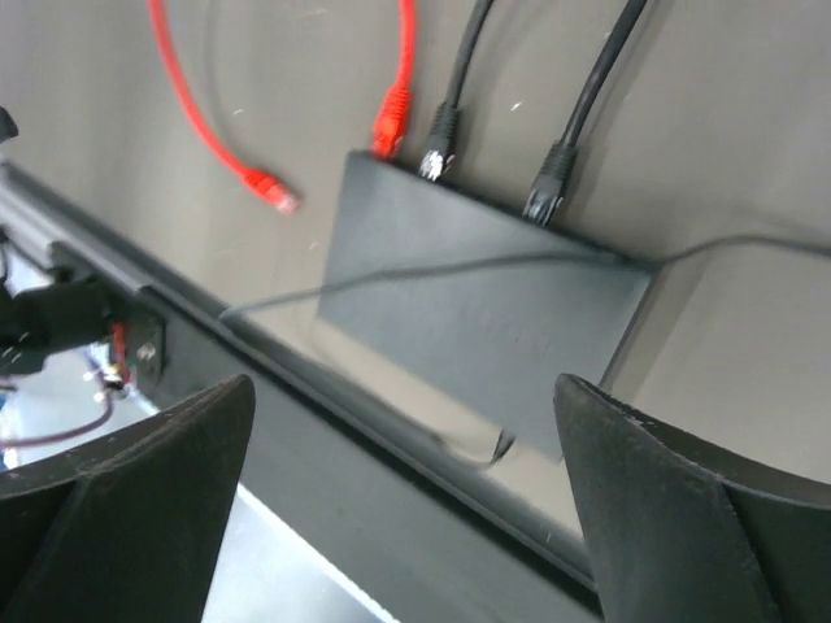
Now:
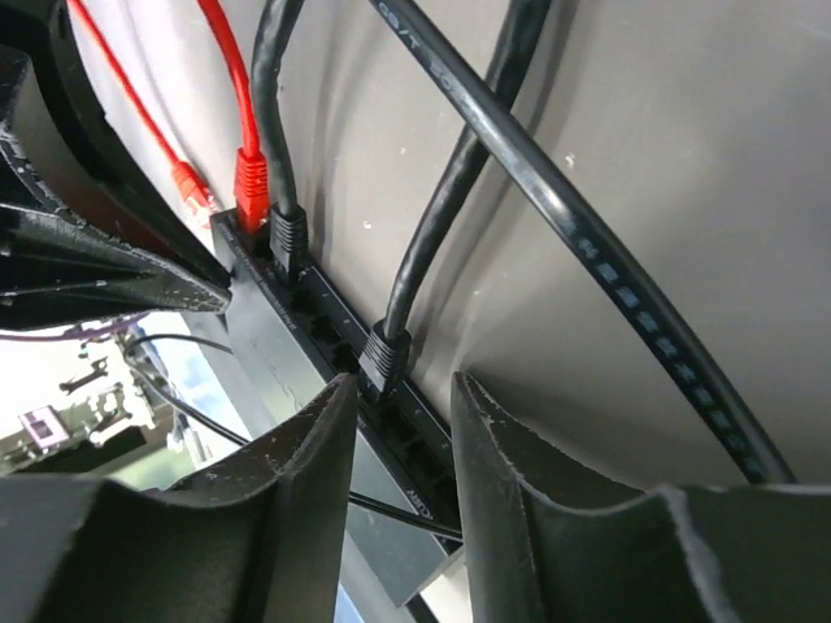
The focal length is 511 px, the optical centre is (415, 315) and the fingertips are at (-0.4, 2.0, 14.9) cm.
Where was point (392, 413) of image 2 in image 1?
[560, 230]
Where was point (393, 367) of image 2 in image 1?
[568, 173]
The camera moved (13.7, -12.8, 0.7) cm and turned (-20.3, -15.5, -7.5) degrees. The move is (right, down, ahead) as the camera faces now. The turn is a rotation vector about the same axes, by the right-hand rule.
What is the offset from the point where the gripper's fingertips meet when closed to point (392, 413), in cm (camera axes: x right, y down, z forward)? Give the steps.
Match in image 1: (560, 230)
Lens distortion: small
Corrected for the turn = (560, 230) rotated by (20.3, 15.5, 7.5) degrees = (789, 32)
Parallax in x = 789 - 392 = 397 px
Pixels from centre = 789 - 415 = 374 px
Depth = (focal length * move right - pixels from centre * move ahead) / parallax = (511 * 13.7 - 374 * 0.7) / 397 = (7000.7 - 261.8) / 397 = 6738.9 / 397 = 17.0 cm
Right of the camera = (x - centre x) * depth / focal length = (392 - 415) * 17.0 / 511 = -0.8 cm
Down from the camera = (y - centre y) * depth / focal length = (413 - 315) * 17.0 / 511 = 3.3 cm
Offset = (right, down, depth) - fingertips = (-0.8, 3.3, 17.0) - (-0.4, 2.0, 14.9) = (-0.4, 1.3, 2.1) cm
Between the fingers? no
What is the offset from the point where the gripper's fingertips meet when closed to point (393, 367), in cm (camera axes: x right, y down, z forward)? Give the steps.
Match in image 1: (568, 173)
Lens distortion: small
Corrected for the turn = (568, 173) rotated by (20.3, 15.5, 7.5) degrees = (829, -56)
Parallax in x = 829 - 393 = 436 px
Pixels from centre = 829 - 415 = 414 px
Depth = (focal length * move right - pixels from centre * move ahead) / parallax = (511 * 13.7 - 414 * 0.7) / 436 = (7000.7 - 289.8) / 436 = 6710.9 / 436 = 15.4 cm
Right of the camera = (x - centre x) * depth / focal length = (393 - 415) * 15.4 / 511 = -0.7 cm
Down from the camera = (y - centre y) * depth / focal length = (367 - 315) * 15.4 / 511 = 1.6 cm
Offset = (right, down, depth) - fingertips = (-0.7, 1.6, 15.4) - (-0.4, 2.0, 14.9) = (-0.3, -0.4, 0.5) cm
Between the fingers? maybe
